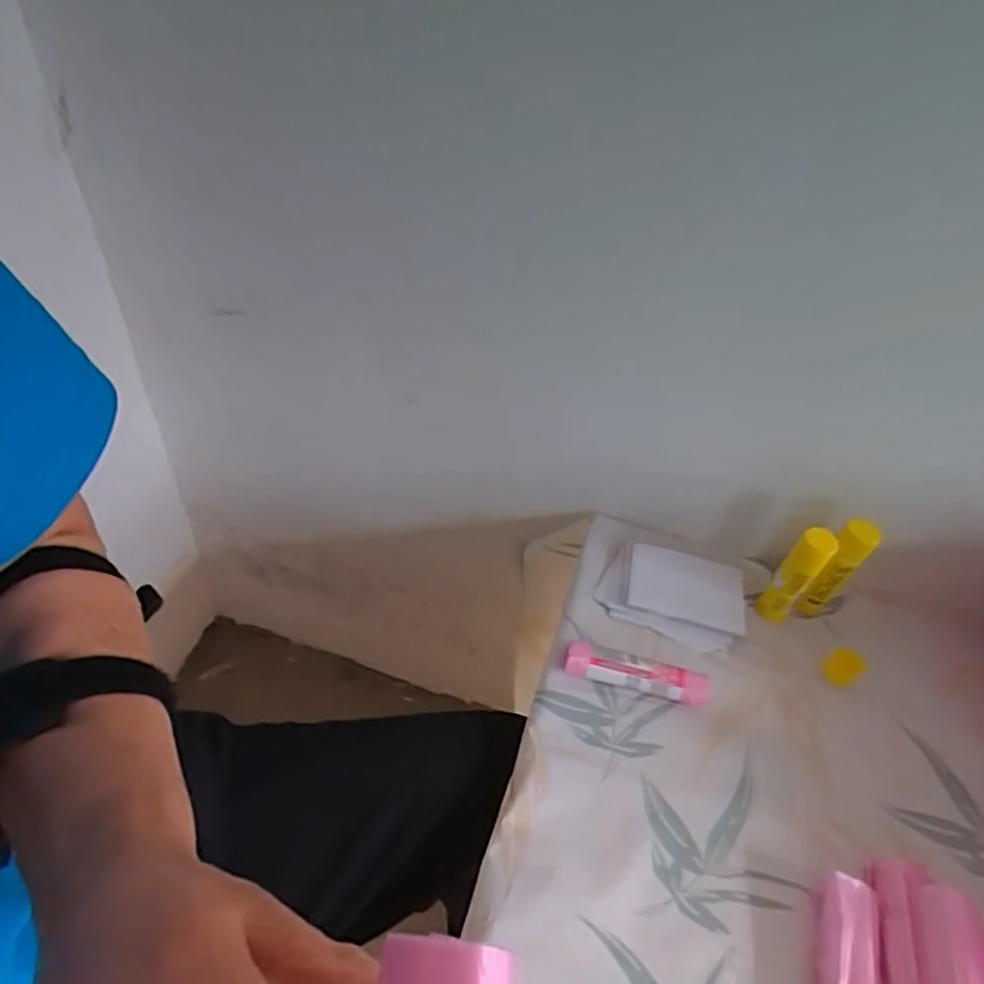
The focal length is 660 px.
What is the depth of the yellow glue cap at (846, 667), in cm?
58.9
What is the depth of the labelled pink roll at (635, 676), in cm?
55.8
